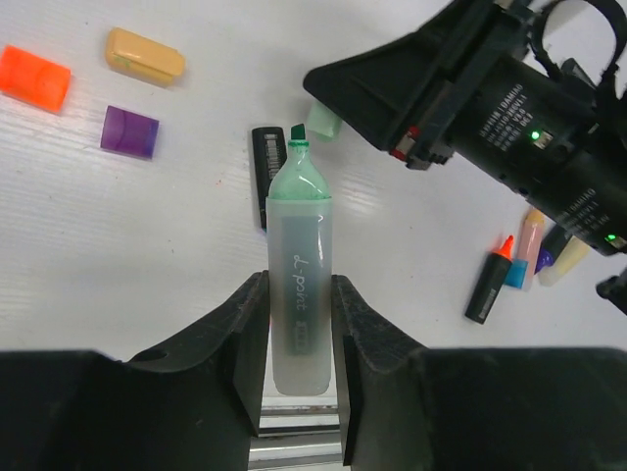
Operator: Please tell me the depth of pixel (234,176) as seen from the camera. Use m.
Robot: 0.280 meters.
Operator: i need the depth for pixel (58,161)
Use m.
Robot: 0.232 meters.
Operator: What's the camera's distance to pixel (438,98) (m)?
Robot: 0.198 meters.
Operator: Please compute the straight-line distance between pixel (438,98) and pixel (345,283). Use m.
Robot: 0.123 meters.
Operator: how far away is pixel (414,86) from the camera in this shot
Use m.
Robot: 0.210 meters.
